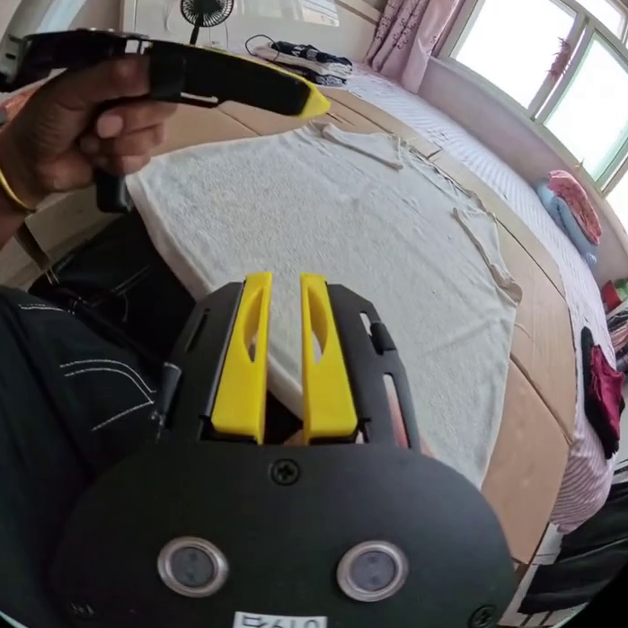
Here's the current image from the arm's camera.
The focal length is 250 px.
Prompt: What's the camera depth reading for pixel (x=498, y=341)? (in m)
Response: 0.483 m

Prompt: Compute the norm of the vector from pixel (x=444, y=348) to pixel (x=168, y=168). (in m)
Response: 0.614 m

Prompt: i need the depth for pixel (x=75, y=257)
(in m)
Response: 0.317 m

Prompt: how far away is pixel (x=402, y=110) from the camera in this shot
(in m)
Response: 1.437 m

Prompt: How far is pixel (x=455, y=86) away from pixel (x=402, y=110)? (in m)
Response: 1.543 m

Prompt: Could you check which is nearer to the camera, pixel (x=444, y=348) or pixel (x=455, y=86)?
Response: pixel (x=444, y=348)

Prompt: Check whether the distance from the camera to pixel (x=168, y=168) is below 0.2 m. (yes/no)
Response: no

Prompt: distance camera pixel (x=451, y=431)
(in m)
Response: 0.352 m

